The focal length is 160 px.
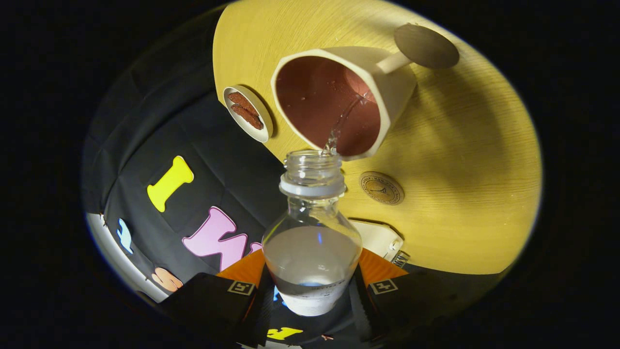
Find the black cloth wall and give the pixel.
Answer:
[160, 117]

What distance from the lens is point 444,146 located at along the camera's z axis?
147 mm

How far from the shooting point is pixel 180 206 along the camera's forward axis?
520mm

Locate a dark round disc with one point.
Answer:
(426, 46)

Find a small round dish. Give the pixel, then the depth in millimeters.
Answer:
[247,114], 367 millimeters

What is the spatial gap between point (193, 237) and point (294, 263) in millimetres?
731

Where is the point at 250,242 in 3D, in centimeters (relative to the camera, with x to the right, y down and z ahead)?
(-26.9, 30.0, 59.0)

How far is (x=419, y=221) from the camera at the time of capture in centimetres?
31.0

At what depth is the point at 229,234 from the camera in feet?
1.87

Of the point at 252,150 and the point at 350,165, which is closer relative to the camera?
the point at 350,165

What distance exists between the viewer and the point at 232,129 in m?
0.64

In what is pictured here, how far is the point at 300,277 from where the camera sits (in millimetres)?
74

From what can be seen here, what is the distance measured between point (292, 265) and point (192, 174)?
726 millimetres

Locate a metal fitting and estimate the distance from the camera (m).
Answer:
(401, 259), 0.460 m

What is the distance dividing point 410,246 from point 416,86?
55.2 centimetres

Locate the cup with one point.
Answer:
(339, 103)

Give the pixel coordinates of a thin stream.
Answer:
(339, 128)

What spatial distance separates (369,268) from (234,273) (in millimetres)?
92

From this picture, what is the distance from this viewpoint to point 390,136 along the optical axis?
201 mm

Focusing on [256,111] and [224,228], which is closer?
[256,111]

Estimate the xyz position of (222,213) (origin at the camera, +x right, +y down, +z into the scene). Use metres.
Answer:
(-0.385, 0.154, 0.578)

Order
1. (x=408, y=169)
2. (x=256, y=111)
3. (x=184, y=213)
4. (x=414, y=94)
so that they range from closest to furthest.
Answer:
1. (x=414, y=94)
2. (x=408, y=169)
3. (x=256, y=111)
4. (x=184, y=213)

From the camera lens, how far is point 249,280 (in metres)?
0.07
